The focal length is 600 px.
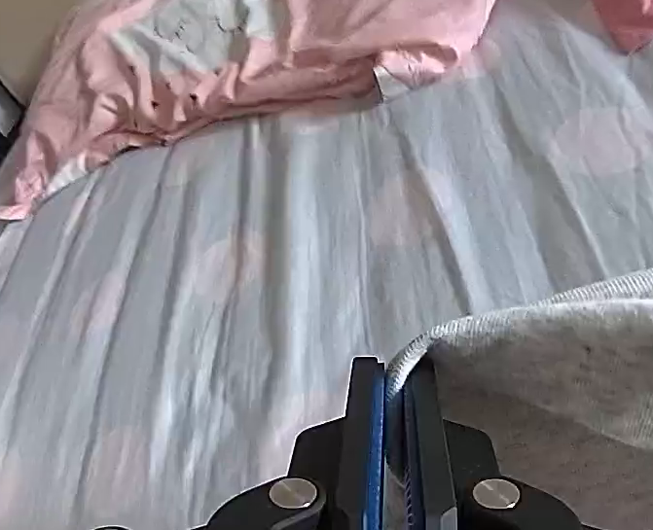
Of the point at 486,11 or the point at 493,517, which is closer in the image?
the point at 493,517

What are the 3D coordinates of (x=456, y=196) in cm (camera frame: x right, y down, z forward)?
(9.2, -4.8, 41.3)

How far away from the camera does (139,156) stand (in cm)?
66.9

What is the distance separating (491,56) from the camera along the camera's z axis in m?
0.500

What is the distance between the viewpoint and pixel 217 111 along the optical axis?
61.7cm

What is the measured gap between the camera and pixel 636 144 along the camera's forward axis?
0.368 meters

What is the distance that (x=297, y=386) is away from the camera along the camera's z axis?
1.220ft

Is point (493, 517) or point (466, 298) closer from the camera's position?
point (493, 517)

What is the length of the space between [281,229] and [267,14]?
32.7 cm

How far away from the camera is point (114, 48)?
0.707 metres

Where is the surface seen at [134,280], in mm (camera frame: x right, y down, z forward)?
(-172, 16, 520)

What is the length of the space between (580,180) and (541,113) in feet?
0.271

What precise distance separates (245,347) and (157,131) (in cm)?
35.4

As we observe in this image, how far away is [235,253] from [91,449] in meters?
0.194

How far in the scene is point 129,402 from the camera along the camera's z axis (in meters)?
0.428

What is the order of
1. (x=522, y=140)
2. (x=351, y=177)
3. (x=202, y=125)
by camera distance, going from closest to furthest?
(x=522, y=140) → (x=351, y=177) → (x=202, y=125)

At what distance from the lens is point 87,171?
70.7 centimetres

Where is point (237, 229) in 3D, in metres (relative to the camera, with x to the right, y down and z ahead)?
(-0.074, -0.029, 0.498)

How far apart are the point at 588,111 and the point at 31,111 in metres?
0.714

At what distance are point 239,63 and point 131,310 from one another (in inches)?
11.60

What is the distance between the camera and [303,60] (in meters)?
0.551

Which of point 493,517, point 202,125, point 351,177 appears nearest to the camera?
point 493,517

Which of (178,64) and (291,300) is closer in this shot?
(291,300)
